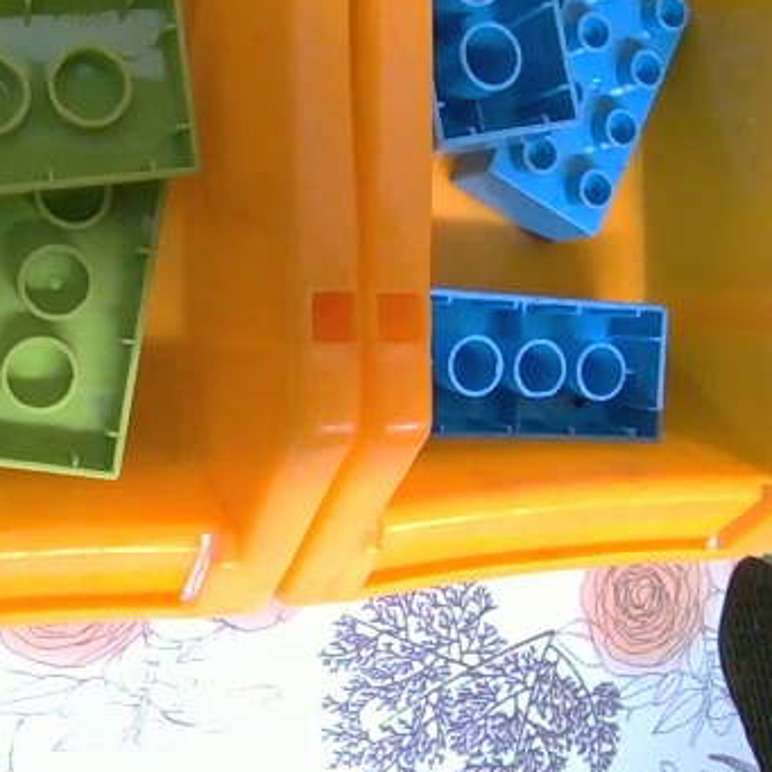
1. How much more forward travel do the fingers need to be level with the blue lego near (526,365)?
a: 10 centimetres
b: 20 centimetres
a: 10 centimetres
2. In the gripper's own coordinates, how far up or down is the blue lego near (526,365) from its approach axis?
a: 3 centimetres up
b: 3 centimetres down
b: 3 centimetres down
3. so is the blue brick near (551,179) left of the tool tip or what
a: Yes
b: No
b: No
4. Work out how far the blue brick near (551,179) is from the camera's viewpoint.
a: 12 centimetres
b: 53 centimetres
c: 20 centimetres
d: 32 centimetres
c: 20 centimetres
